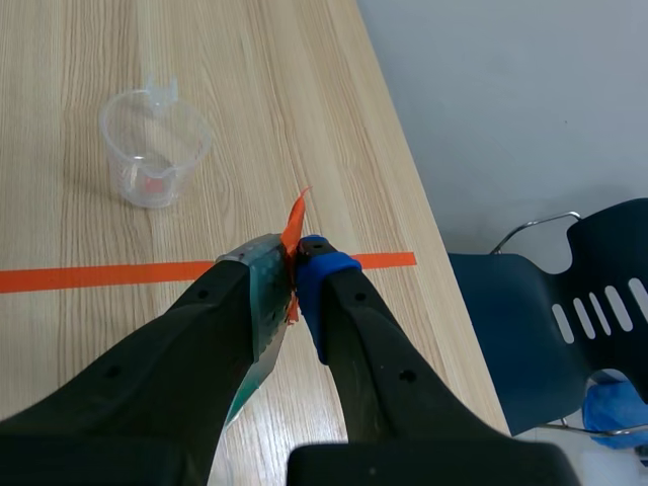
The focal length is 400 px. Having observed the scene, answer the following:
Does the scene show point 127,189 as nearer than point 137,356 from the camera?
No

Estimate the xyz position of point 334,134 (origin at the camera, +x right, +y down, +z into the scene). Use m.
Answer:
(0.006, -0.159, 0.593)

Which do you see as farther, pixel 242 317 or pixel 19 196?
pixel 19 196

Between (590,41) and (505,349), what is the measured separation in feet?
2.30

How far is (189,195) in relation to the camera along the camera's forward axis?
0.44 meters

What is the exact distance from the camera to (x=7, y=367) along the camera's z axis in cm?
31.0

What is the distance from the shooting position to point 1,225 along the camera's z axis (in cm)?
34.9

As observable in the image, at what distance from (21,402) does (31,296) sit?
0.09m

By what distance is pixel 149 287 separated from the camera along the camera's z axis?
0.38 meters

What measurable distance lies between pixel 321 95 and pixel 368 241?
0.25 m

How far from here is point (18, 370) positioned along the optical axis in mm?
313

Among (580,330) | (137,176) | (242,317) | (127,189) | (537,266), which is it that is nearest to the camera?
(242,317)

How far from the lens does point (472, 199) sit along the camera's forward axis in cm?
122.1

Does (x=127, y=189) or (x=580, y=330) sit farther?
(x=580, y=330)

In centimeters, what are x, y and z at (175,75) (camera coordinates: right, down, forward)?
(-20.0, -21.3, 50.6)

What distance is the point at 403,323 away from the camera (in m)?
0.50

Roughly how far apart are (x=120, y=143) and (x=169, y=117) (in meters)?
0.08

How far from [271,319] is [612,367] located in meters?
1.23

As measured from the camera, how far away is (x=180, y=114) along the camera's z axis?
0.39 m

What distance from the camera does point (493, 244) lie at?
53.05 inches

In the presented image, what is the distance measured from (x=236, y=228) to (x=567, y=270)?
3.370 ft

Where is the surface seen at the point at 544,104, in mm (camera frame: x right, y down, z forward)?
(496, -316, 911)

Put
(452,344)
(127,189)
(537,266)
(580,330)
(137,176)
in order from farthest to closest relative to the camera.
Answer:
(537,266), (580,330), (452,344), (127,189), (137,176)
